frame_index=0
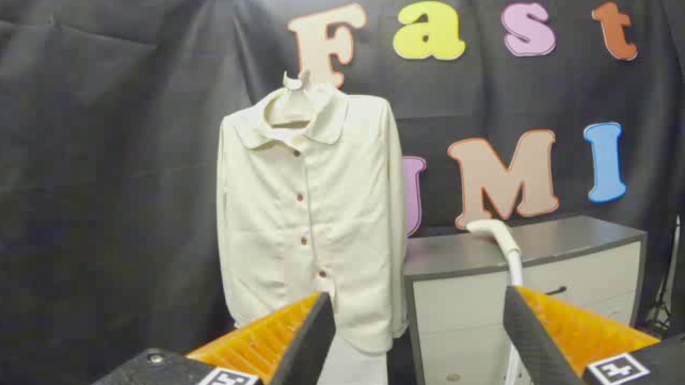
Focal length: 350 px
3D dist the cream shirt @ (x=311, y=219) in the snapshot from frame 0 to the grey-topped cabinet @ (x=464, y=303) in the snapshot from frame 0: 0.352 m
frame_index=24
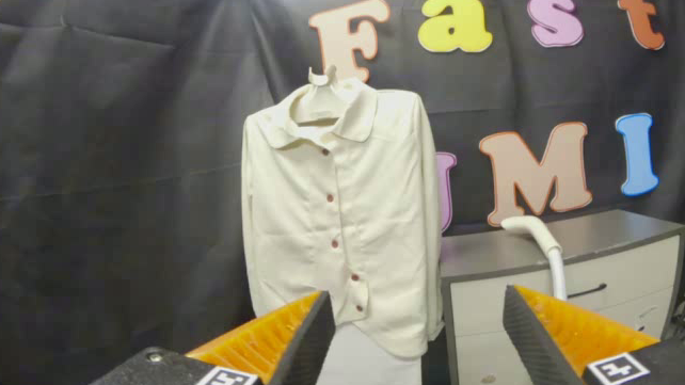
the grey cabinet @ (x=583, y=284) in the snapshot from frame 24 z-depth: 0.520 m
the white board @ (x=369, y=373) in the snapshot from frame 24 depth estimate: 0.639 m
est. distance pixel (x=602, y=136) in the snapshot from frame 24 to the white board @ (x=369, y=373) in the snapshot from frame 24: 0.990 m
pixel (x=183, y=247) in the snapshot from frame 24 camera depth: 0.811 m
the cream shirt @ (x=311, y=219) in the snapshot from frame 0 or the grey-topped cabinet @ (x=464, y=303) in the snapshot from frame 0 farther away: the cream shirt
